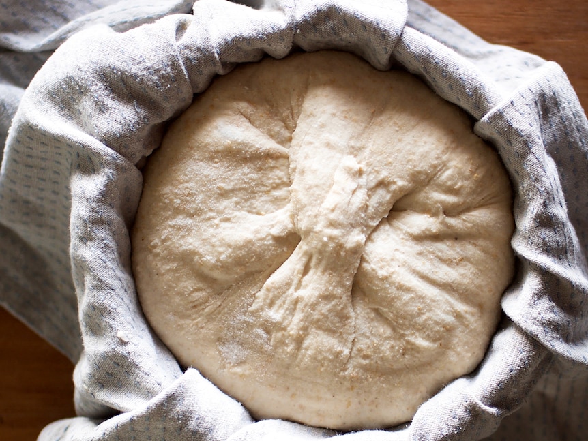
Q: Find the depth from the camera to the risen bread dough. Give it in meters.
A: 0.474
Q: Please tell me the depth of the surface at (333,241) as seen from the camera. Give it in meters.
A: 0.474
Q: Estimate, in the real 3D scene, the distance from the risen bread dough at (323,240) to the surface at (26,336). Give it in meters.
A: 0.236
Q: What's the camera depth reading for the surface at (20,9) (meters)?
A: 0.545
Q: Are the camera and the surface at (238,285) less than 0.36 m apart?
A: no
